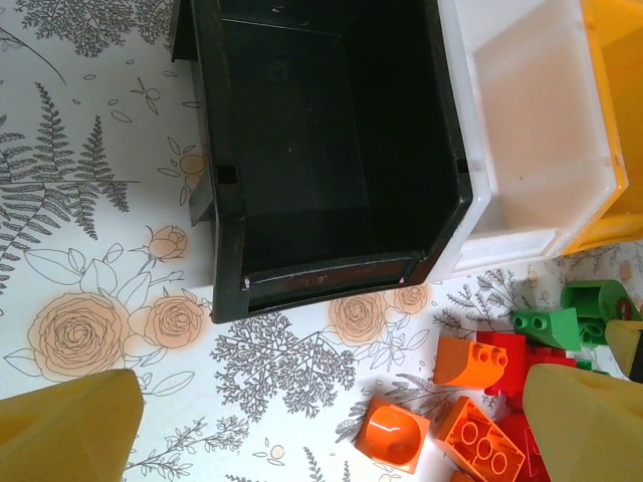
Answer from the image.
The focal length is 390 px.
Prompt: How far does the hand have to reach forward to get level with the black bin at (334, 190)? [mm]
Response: 161 millimetres

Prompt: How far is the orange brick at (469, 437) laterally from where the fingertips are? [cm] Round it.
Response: 9 centimetres to the right

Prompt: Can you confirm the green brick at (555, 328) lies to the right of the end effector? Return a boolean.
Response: True

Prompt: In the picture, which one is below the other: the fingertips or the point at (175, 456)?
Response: The point at (175, 456)

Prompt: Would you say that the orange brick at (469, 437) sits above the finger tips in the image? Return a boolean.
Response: False

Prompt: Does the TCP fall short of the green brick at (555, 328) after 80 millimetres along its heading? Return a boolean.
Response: True

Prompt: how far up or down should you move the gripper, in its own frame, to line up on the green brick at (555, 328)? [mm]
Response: 100 millimetres down

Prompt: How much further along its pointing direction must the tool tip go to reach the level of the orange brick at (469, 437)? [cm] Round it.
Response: 10 centimetres

